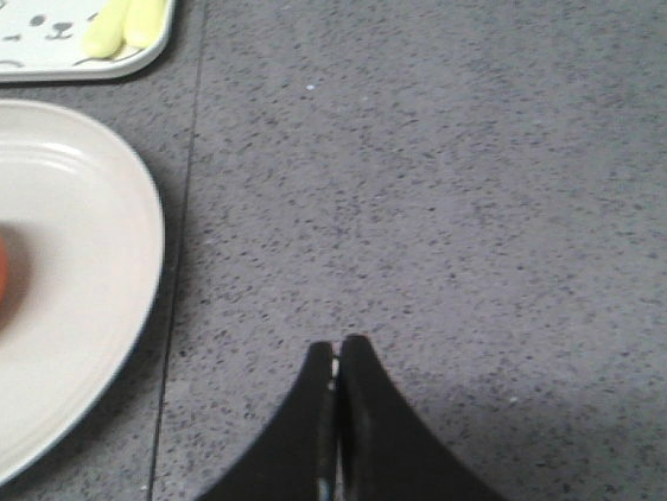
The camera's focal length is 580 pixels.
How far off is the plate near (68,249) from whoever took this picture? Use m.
Approximately 0.278 meters.
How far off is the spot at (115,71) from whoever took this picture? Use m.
Approximately 0.327 meters.
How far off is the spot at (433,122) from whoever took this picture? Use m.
Approximately 0.312 meters.
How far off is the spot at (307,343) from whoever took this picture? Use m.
Approximately 0.250 meters.
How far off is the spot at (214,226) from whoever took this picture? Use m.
Approximately 0.284 meters.
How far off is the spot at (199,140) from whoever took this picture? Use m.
Approximately 0.312 meters.
